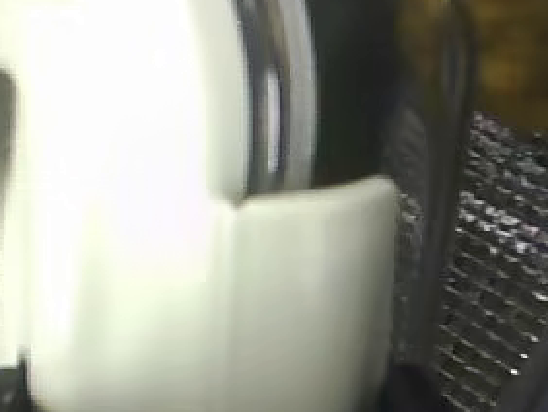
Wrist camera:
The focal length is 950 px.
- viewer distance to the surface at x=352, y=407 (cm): 10.1
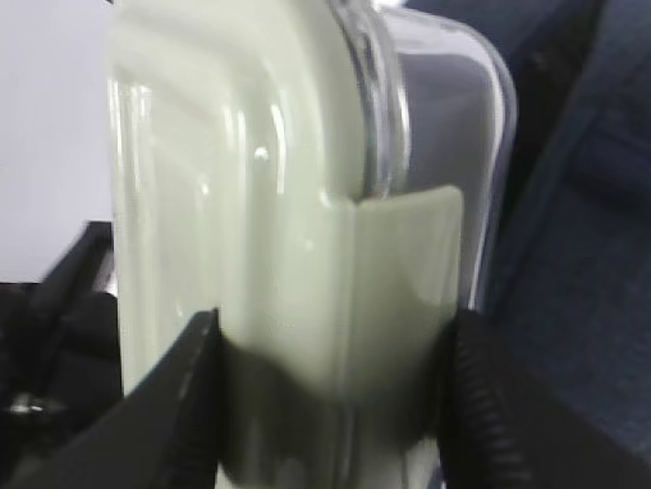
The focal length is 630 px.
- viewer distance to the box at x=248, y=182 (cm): 9.8
